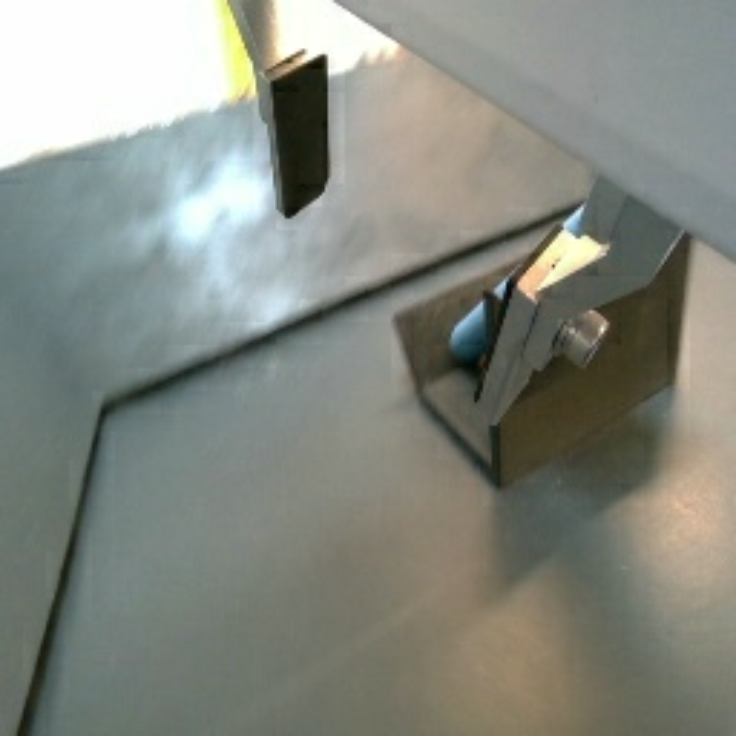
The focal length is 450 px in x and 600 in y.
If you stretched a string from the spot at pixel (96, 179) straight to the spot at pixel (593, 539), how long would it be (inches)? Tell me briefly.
Just about 17.4 inches.

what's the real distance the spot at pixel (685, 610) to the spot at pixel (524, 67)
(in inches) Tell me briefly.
Roughly 6.2 inches.

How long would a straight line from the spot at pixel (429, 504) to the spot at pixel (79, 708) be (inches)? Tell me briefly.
approx 6.3 inches

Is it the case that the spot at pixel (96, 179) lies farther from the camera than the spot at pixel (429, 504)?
yes

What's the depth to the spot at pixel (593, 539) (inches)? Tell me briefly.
Close to 7.3 inches.

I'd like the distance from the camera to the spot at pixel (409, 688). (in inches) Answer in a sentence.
That's 6.1 inches.

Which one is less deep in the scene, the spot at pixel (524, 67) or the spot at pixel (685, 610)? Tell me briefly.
The spot at pixel (524, 67).

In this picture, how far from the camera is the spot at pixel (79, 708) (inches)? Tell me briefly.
Close to 6.9 inches.

